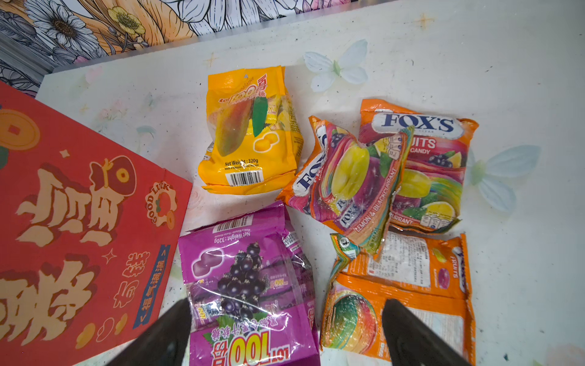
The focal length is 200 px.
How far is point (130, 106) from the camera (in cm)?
43.5
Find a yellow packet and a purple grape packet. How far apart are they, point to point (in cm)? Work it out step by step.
Yellow packet: pixel (248, 163), depth ≈ 25.5 cm
Purple grape packet: pixel (246, 268), depth ≈ 22.7 cm
Gap across the image ≈ 11.3 cm
Depth gap = 25.5 - 22.7 = 2.8 cm
Straight-line distance = √(gap across the image² + depth gap²) = √(11.3² + 2.8²) = 11.6 cm
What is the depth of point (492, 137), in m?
0.255
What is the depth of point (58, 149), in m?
0.170
